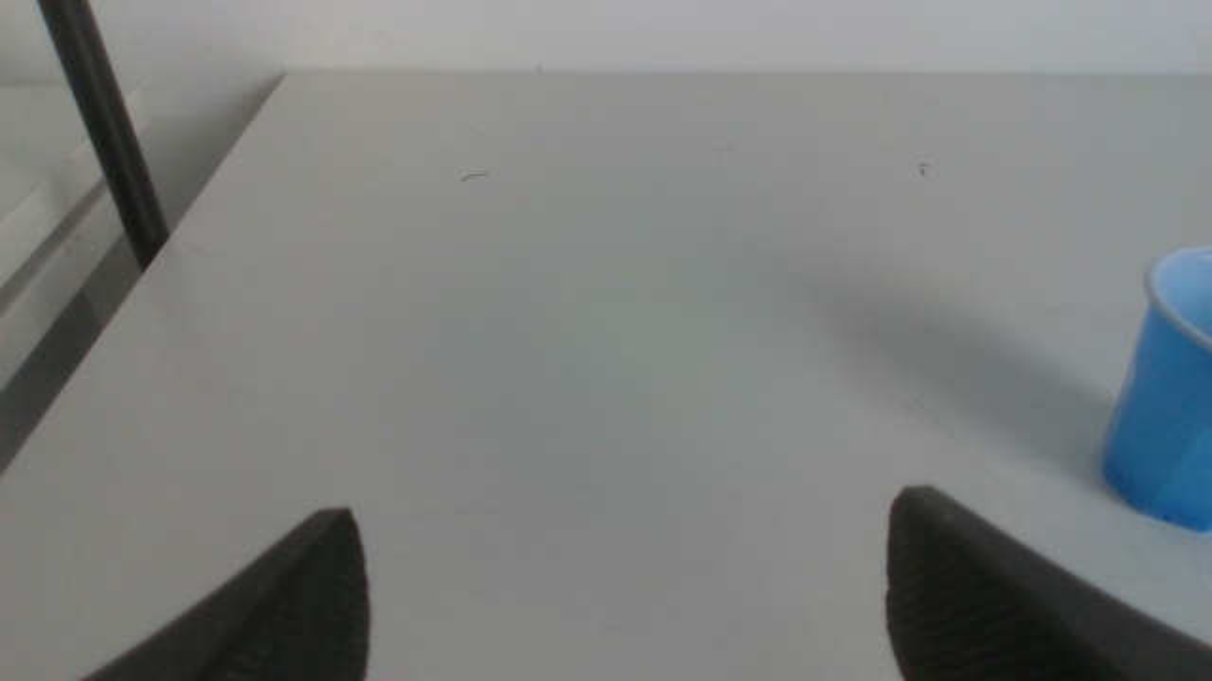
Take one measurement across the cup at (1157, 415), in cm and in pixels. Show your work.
Real span ≈ 8.6 cm
Edge pixels: (1157, 263), (1157, 517)
Apparent span = 517 - 263 = 254 px
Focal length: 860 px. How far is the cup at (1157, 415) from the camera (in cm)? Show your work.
Depth = focal length * real span / apparent span = 860 * 8.6 / 254 = 29.1 cm
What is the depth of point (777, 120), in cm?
55.1
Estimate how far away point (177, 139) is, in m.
0.628
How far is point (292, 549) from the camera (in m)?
0.100
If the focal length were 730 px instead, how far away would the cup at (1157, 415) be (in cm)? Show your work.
Depth = focal length * real span / apparent span = 730 * 8.6 / 254 = 24.7 cm
